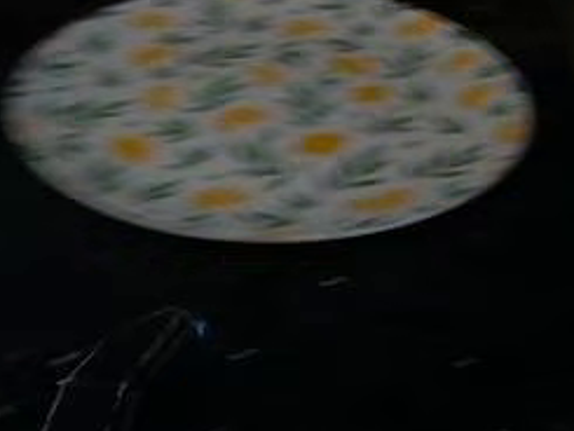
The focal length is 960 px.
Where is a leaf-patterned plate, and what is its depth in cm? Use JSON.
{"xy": [226, 108], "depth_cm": 35.8}
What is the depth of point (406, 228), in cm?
31.0
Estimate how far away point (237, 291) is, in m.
0.280
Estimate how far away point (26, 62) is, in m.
0.380
